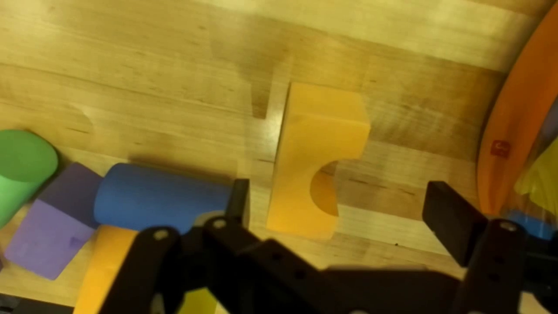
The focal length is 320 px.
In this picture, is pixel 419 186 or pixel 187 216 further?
pixel 419 186

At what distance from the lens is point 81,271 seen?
282mm

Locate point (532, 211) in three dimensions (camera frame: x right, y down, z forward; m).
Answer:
(0.113, 0.024, 0.142)

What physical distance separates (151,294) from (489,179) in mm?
173

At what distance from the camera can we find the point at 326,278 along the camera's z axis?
0.266 feet

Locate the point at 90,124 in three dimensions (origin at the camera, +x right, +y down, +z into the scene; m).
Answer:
(-0.116, -0.020, 0.196)

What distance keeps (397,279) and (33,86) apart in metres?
0.214

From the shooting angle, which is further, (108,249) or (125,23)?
(108,249)

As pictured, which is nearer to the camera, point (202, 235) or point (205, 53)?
point (202, 235)

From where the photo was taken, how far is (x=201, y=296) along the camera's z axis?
0.226 meters

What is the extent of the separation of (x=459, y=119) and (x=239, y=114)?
124mm

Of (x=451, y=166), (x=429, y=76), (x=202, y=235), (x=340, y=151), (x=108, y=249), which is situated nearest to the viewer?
(x=202, y=235)

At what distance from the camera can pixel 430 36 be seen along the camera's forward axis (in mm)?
156

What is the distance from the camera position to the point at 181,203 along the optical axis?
0.593ft

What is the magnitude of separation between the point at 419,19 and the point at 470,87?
0.047 m

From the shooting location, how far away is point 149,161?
0.682 ft

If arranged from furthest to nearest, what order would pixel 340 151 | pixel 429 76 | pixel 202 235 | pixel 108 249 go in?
pixel 108 249, pixel 429 76, pixel 340 151, pixel 202 235

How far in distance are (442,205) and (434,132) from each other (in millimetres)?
55

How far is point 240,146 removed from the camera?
0.197 metres

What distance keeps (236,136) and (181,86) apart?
4.2 cm

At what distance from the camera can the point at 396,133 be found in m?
0.185

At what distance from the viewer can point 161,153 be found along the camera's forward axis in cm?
20.4

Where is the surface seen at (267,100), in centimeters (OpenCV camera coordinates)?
(-0.7, -3.2, 18.0)
